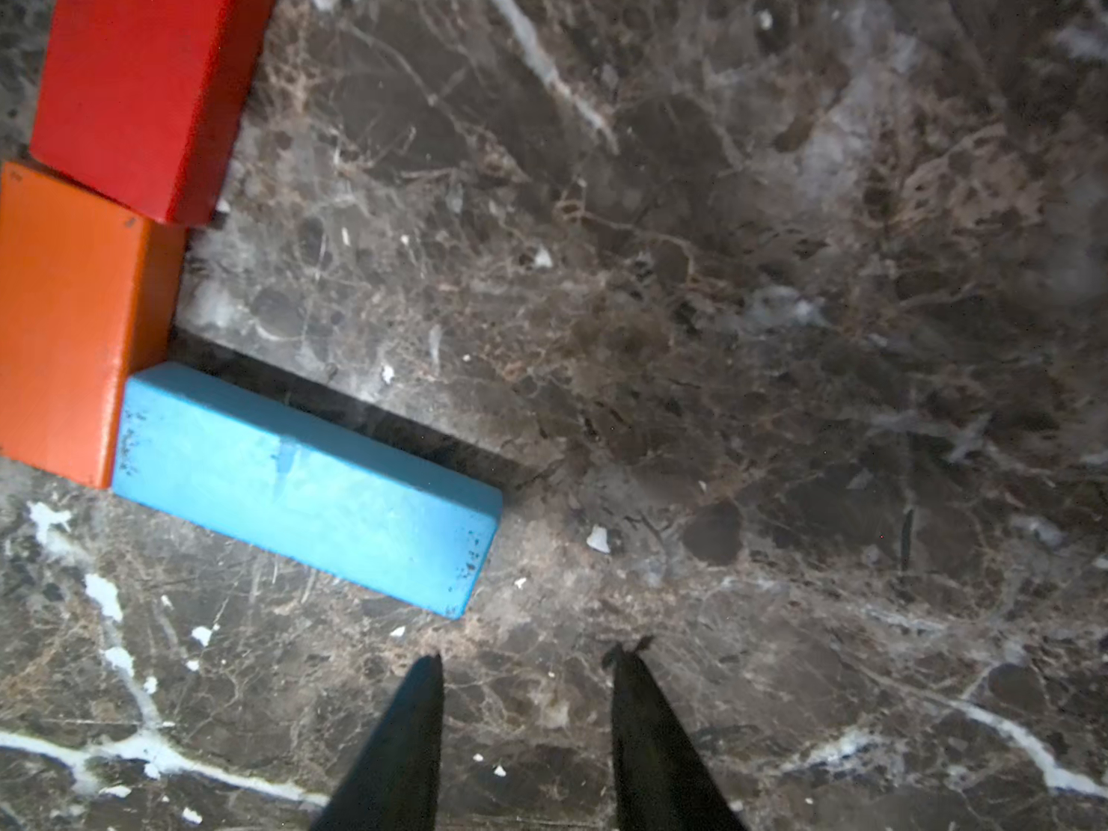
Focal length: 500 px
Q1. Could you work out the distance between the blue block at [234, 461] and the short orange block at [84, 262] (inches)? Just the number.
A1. 1.9

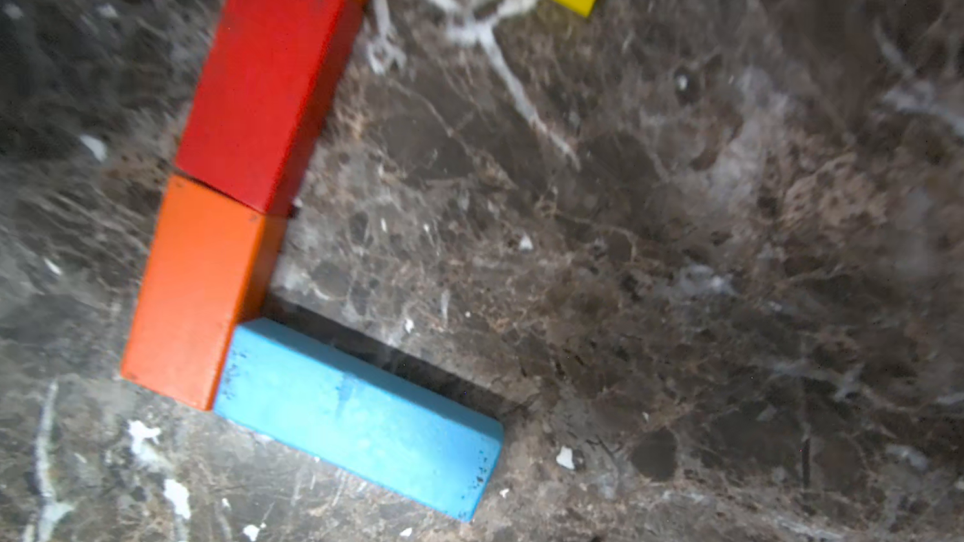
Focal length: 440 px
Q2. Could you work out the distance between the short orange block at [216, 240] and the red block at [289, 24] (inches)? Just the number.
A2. 2.3

